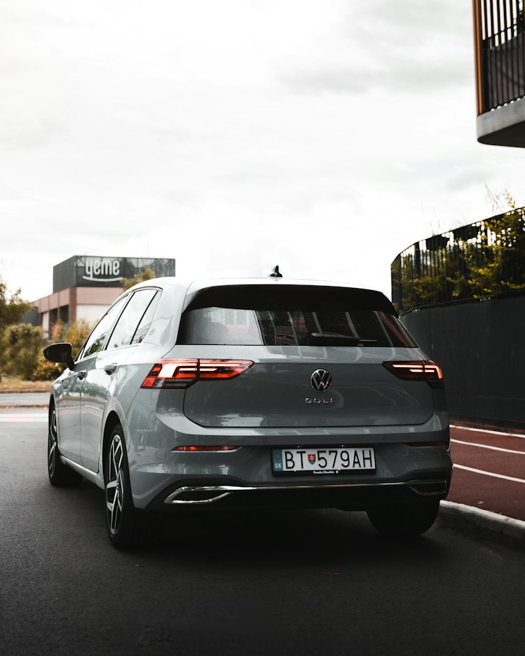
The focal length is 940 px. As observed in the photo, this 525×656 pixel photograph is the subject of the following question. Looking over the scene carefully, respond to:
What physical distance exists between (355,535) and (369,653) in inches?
102

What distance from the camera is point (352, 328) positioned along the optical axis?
5.76m

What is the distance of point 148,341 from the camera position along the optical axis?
592 centimetres

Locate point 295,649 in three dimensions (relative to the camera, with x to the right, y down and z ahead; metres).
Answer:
(0.14, 1.34, 3.96)

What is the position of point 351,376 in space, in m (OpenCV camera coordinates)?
(0.52, 0.28, 5.51)

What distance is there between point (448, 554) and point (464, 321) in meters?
10.2

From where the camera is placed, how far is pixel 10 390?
36047mm

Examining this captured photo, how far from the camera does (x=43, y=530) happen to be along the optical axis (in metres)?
6.57

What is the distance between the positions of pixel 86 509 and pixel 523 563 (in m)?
3.55

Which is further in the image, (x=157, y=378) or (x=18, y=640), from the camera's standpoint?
(x=157, y=378)

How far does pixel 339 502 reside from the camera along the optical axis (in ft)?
17.9

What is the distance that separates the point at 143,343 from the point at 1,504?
8.46ft

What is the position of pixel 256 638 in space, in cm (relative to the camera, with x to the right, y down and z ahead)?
(-2, 135, 412)

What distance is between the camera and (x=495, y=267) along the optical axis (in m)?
14.7

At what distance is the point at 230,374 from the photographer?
211 inches

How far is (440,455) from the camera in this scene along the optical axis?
18.7 ft

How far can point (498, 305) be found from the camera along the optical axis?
14557mm

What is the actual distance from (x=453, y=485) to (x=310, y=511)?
4.89 feet

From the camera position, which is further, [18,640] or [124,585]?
[124,585]

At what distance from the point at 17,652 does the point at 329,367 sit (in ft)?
7.80
